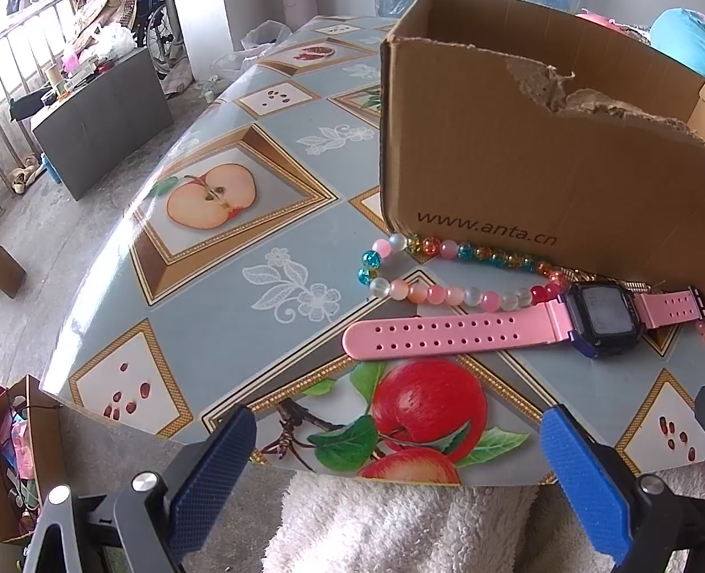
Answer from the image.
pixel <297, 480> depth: 15.8 cm
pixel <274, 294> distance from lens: 18.4 cm
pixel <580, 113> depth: 10.3 cm
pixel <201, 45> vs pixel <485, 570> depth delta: 126.6 cm
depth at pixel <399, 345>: 15.9 cm
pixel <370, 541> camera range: 12.4 cm
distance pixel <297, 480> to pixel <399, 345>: 8.7 cm
